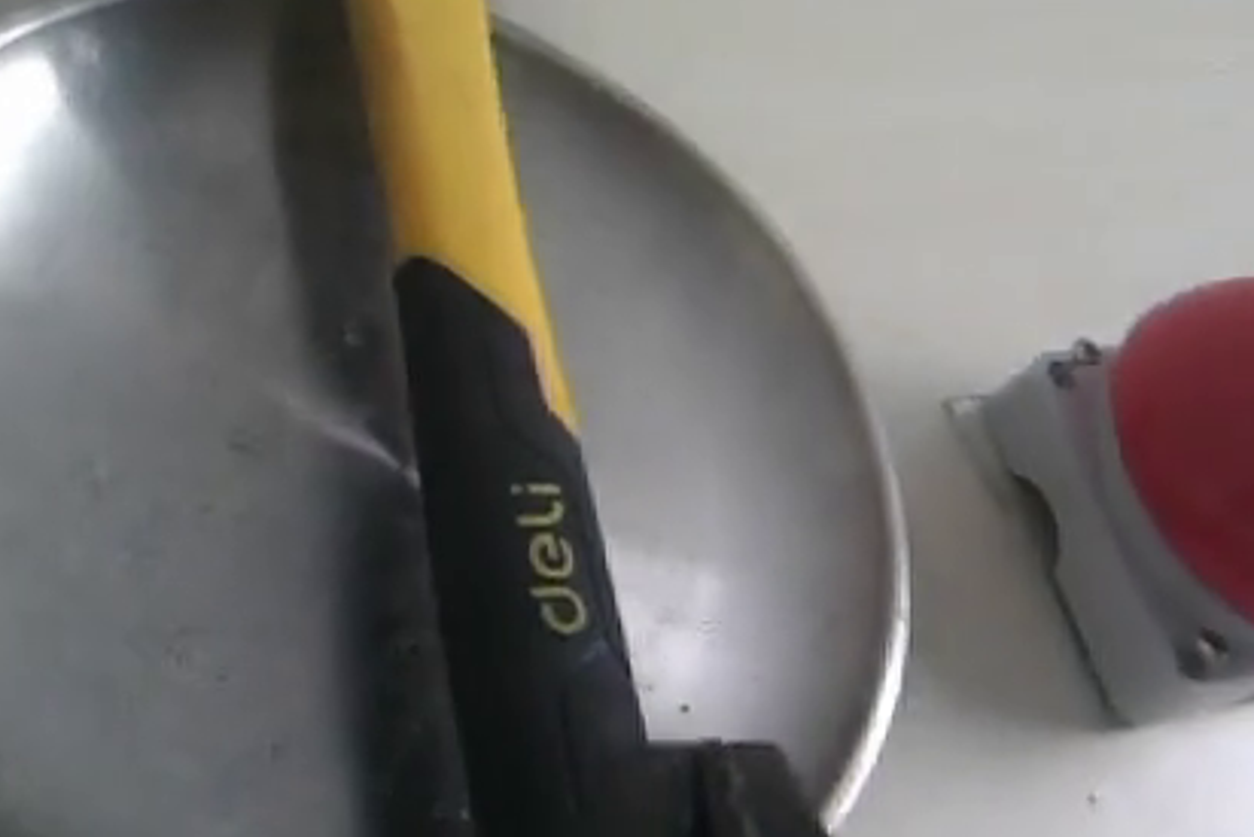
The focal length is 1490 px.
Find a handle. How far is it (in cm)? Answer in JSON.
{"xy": [531, 628], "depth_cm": 23.0}
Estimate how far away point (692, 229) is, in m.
0.32
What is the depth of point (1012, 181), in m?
0.41
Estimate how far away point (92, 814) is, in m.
0.22
